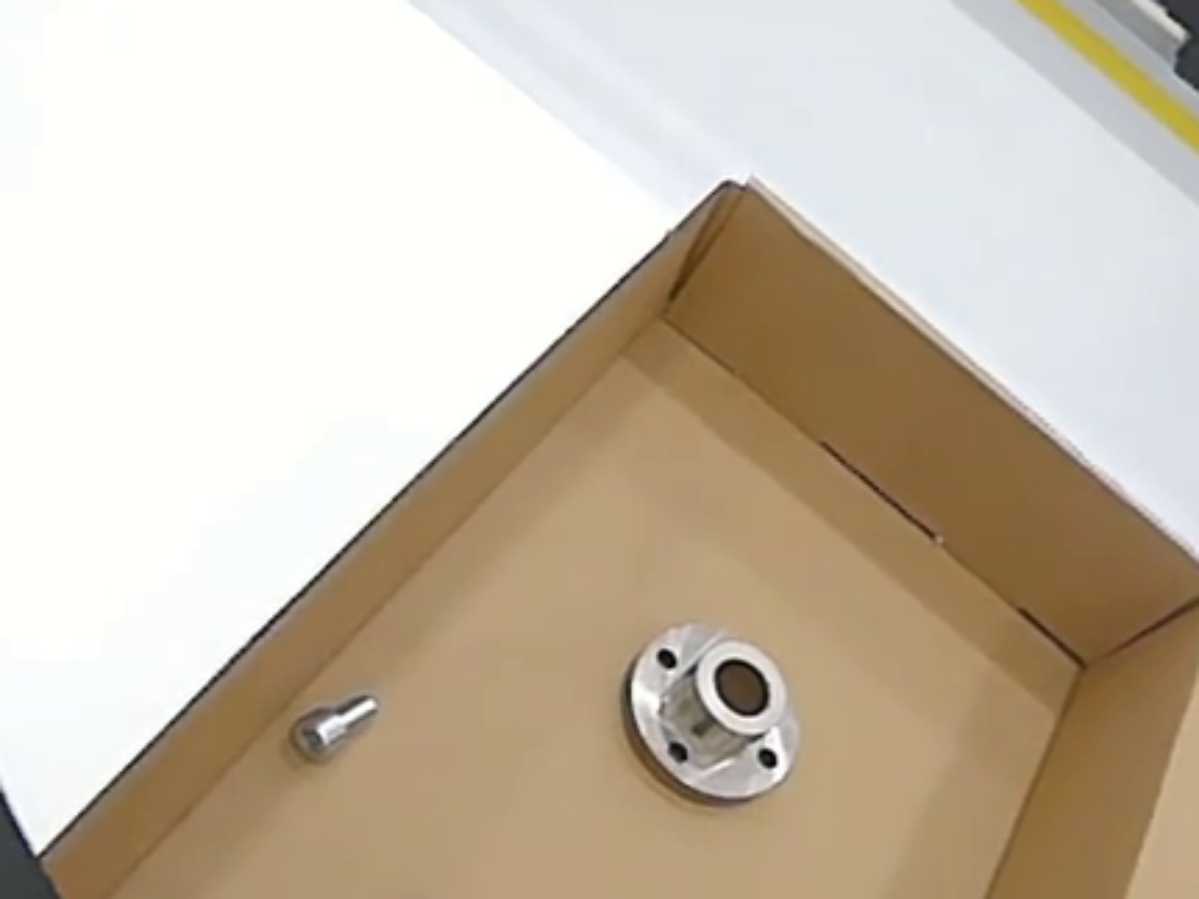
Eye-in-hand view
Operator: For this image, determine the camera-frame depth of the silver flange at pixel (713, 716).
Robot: It's about 37.5 centimeters away.
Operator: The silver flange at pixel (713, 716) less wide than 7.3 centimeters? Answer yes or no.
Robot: Yes
